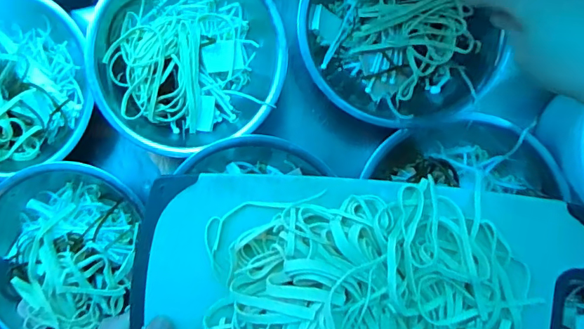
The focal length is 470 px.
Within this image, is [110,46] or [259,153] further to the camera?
[259,153]

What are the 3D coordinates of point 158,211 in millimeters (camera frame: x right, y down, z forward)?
(-101, 35, 340)

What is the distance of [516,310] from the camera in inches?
14.38

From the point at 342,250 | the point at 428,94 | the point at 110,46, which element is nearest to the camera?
the point at 342,250

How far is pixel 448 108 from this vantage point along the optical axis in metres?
0.476

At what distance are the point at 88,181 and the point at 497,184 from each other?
403mm

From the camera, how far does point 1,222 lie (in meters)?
0.438

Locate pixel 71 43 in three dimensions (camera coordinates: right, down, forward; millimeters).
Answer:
(-219, -120, 427)

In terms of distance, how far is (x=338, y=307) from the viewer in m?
0.320

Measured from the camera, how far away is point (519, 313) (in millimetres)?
366

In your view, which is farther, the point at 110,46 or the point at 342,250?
the point at 110,46

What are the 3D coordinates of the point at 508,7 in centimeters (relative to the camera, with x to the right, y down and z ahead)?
(14.0, -10.5, 32.7)

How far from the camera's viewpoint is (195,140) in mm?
460

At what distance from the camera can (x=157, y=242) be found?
0.344 m

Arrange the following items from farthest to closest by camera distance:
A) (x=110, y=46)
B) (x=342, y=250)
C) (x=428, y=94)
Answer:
(x=428, y=94), (x=110, y=46), (x=342, y=250)

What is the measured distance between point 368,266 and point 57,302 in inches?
11.98

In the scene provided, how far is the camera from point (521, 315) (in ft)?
1.205

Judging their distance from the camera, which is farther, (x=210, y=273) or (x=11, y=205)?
(x=11, y=205)

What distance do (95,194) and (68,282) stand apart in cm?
8.9

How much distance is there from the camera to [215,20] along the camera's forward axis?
446mm

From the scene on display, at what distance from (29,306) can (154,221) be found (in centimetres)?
21.2

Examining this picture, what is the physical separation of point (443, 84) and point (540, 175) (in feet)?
0.395

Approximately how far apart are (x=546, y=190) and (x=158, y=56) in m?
0.382
